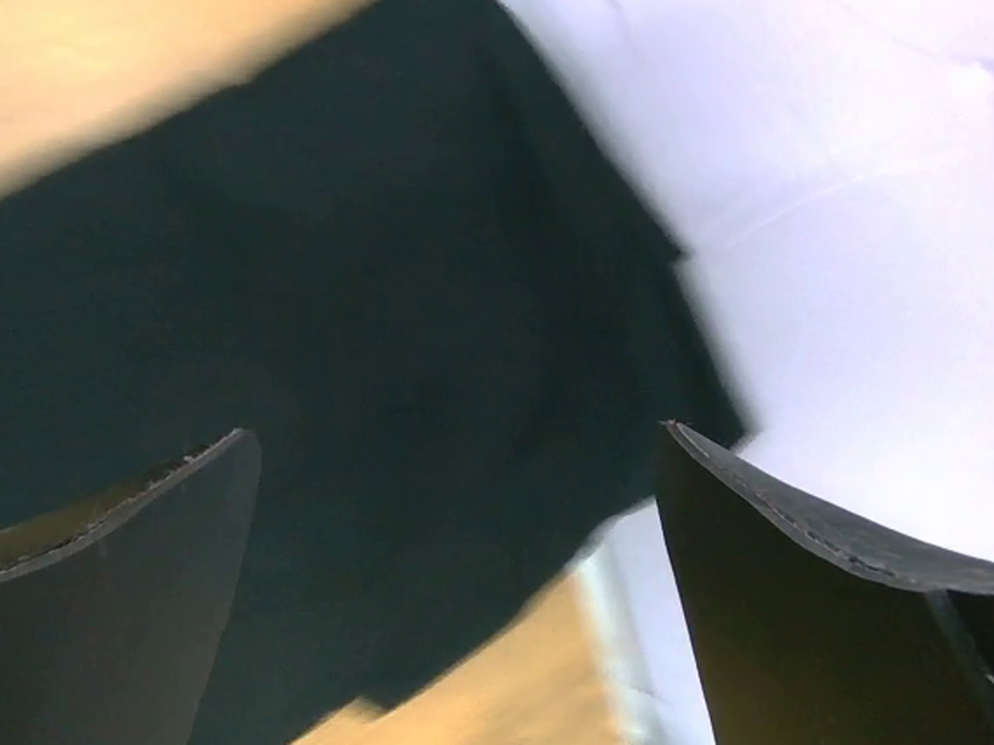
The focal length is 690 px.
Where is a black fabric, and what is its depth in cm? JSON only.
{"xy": [378, 260], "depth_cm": 28.0}
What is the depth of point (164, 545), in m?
0.104
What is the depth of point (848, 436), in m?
0.234
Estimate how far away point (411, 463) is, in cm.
28.8
